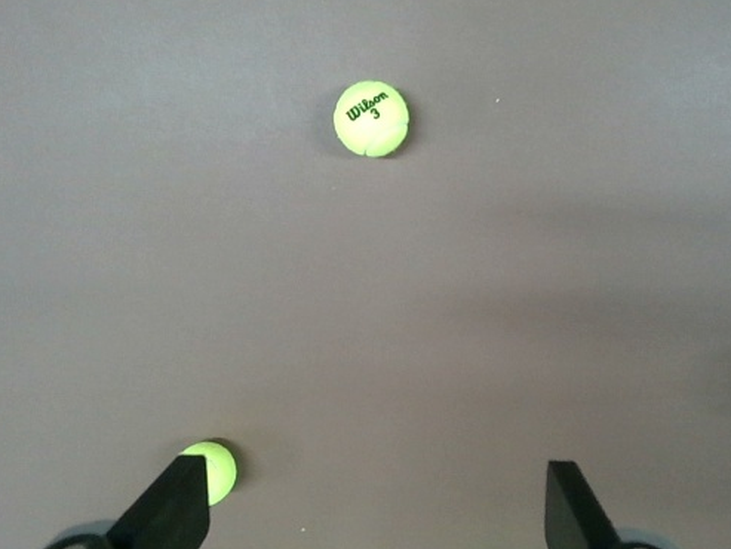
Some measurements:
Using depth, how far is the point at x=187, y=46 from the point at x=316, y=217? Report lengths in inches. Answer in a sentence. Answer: Between the point at x=187, y=46 and the point at x=316, y=217, the distance is 8.1 in.
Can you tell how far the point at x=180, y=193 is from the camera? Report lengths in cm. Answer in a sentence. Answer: Along the camera's viewing axis, the point at x=180, y=193 is 60.6 cm out.
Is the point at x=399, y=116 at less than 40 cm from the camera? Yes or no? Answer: no
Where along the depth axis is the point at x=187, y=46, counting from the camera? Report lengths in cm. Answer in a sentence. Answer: The z-distance from the camera to the point at x=187, y=46 is 57.1 cm.
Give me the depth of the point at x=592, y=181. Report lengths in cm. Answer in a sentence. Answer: The camera is separated from the point at x=592, y=181 by 56.0 cm.
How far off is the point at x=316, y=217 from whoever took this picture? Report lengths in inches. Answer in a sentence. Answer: The distance between the lens and the point at x=316, y=217 is 23.5 in.
